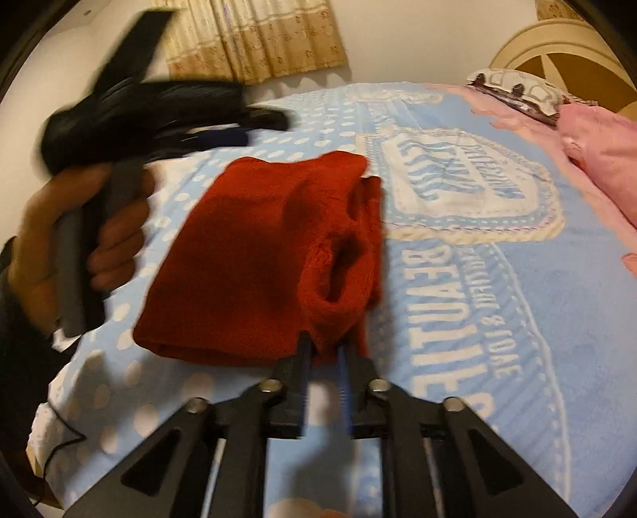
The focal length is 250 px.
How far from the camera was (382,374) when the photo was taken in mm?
132

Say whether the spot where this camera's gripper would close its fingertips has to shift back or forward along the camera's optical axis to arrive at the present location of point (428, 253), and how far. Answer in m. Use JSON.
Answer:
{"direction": "forward", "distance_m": 0.066}

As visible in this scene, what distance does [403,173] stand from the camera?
28.5cm

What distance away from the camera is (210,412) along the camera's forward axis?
6.4 centimetres

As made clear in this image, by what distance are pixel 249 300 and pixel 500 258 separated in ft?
0.667

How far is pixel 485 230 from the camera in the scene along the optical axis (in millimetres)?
197

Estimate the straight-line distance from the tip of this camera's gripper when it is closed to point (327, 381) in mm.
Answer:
26

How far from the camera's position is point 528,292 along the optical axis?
0.456 feet

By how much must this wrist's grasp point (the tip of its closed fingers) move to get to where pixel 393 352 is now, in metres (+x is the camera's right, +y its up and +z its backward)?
(0.044, -0.012, -0.011)

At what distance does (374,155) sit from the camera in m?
0.327

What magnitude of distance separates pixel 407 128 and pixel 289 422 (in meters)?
0.485

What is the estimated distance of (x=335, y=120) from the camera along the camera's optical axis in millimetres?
483

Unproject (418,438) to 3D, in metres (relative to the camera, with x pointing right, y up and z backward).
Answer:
(0.026, -0.044, -0.051)

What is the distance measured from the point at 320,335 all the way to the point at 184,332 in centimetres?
9.4

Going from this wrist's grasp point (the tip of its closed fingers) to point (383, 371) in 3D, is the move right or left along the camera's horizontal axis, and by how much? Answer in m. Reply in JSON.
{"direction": "right", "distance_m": 0.036}

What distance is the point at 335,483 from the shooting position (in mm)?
89

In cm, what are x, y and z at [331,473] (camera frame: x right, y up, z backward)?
(0.5, -10.1, -9.3)

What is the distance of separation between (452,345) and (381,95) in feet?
2.672

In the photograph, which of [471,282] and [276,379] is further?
[471,282]

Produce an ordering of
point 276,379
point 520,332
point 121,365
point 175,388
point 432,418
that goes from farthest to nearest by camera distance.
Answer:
point 121,365 → point 175,388 → point 520,332 → point 276,379 → point 432,418

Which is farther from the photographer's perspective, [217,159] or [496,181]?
[217,159]

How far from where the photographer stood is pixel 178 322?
13.9 centimetres

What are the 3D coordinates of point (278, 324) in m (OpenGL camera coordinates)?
(-0.025, -0.030, -0.141)

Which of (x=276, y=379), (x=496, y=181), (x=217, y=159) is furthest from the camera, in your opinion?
(x=217, y=159)

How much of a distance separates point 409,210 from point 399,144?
0.181 m

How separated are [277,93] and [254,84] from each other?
0.730ft

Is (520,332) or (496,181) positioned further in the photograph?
(496,181)
